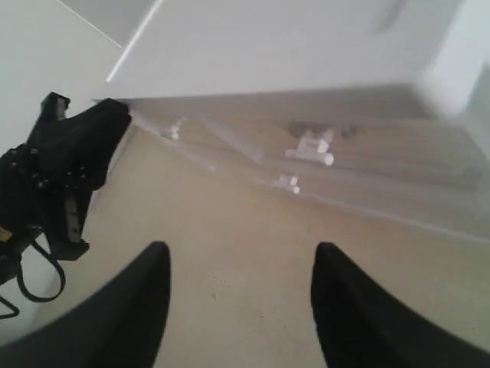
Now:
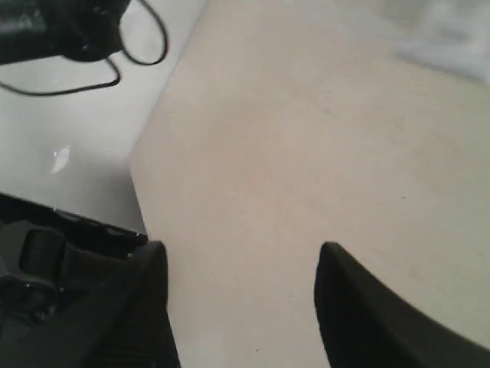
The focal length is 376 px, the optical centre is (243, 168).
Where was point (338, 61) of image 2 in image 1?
[211, 246]
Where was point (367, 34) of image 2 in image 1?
[229, 227]
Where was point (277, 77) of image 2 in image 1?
hidden
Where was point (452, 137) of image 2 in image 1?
[284, 325]
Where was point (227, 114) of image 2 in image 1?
hidden
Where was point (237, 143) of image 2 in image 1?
hidden
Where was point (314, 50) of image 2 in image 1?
[194, 232]
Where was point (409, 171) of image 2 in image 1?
[261, 352]
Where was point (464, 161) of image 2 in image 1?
[292, 346]
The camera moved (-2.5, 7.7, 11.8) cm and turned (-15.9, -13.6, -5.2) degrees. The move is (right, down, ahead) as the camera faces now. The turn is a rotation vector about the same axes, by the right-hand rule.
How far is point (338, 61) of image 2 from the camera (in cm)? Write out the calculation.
In image 1: (211, 246)
Lens distortion: small
Corrected for the turn = (211, 246) rotated by (15.9, 13.6, 5.2) degrees = (299, 141)
Disparity in y = 141 - 61 = 80 px
Pixels from centre = 141 - 168 = -27 px
Depth = (focal length × move down - pixels from centre × move ahead) / disparity = (376 × 7.7 - (-27) × 11.8) / 80 = (2895.2 - (-318.6)) / 80 = 3213.8 / 80 = 40.2 cm
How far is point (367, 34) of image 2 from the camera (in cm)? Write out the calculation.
In image 1: (229, 227)
Lens distortion: small
Corrected for the turn = (229, 227) rotated by (15.9, 13.6, 5.2) degrees = (319, 124)
Disparity in y = 124 - 34 = 90 px
Pixels from centre = 124 - 168 = -44 px
Depth = (focal length × move down - pixels from centre × move ahead) / disparity = (376 × 7.7 - (-44) × 11.8) / 90 = (2895.2 - (-519.2)) / 90 = 3414.4 / 90 = 37.9 cm
